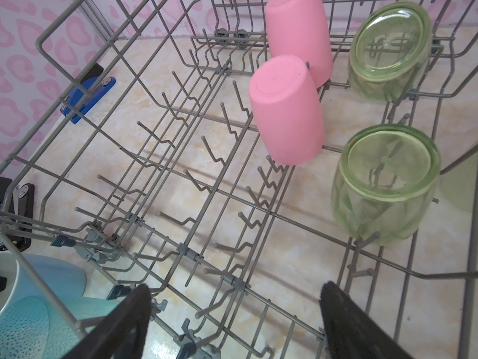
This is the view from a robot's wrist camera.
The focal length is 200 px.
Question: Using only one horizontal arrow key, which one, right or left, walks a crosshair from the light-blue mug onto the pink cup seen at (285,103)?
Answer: right

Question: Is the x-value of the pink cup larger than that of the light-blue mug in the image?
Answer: yes

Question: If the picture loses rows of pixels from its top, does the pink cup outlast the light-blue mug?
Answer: no

